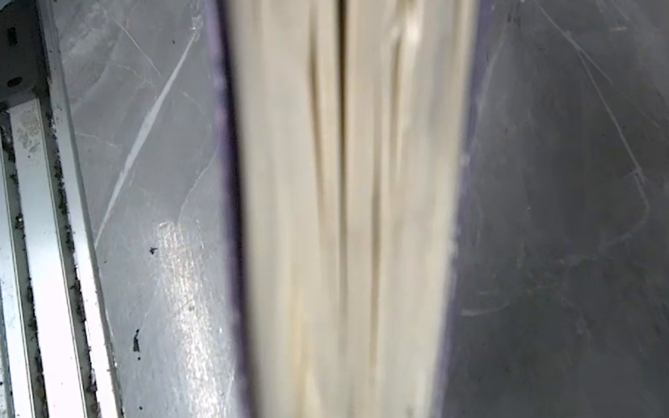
For the log: distance between the spot at pixel x=616, y=128 and the spot at pixel x=3, y=114?
A. 15.8 inches
B. 60.1 inches
C. 38.5 inches
D. 24.7 inches
=> A.
Let me know the depth of the spot at pixel x=92, y=125.
A. 14.4 inches
B. 25.3 inches
=> A.
Which is at less depth: the spot at pixel x=9, y=18 or the spot at pixel x=616, y=128?
A. the spot at pixel x=9, y=18
B. the spot at pixel x=616, y=128
=> B.
Work out how far the spot at pixel x=615, y=410 is from the camera's viewpoint.
A. 6.7 inches
B. 11.0 inches
=> B.
Find the depth of the spot at pixel x=578, y=376.
A. 11.2 inches
B. 5.8 inches
C. 3.0 inches
=> A.
Distance of the spot at pixel x=3, y=114 from the lens?
A. 10.3 inches
B. 21.6 inches
C. 14.9 inches
D. 31.4 inches
=> C.
Guess how far the spot at pixel x=57, y=11 is from the lens.
A. 15.5 inches
B. 3.5 inches
C. 7.4 inches
D. 32.6 inches
=> A.
How far does the spot at pixel x=578, y=376 sit from the spot at pixel x=57, y=11?
A. 27.1 inches
B. 16.1 inches
=> B.
